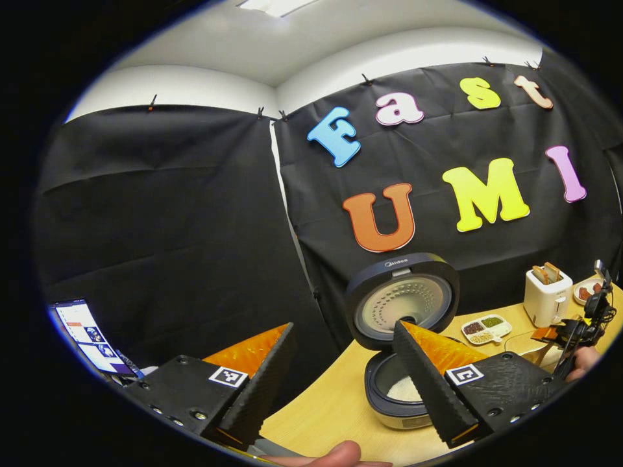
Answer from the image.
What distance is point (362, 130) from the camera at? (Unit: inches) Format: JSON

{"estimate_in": 32.5}

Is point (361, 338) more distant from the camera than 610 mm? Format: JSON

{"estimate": false}

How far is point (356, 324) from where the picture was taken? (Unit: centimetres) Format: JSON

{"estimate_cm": 33.0}

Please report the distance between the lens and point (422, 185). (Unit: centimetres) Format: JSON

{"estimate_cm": 71.2}

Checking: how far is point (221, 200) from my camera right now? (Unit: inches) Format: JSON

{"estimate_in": 30.9}

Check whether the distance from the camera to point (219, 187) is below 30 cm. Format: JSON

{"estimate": false}

